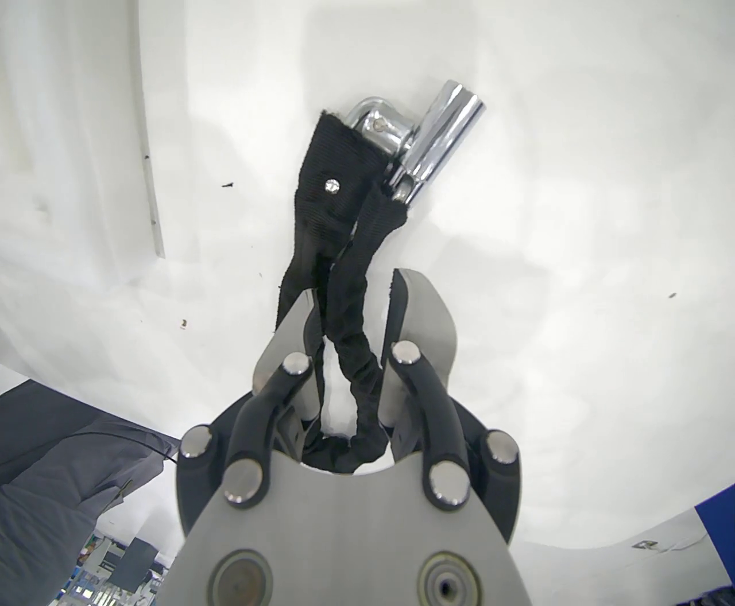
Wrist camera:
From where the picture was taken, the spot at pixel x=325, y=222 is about 12.0 cm away.
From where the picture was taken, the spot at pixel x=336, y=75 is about 11.1 cm away.
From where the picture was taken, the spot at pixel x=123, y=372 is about 26.7 cm away.
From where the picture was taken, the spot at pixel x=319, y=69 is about 11.1 cm away.
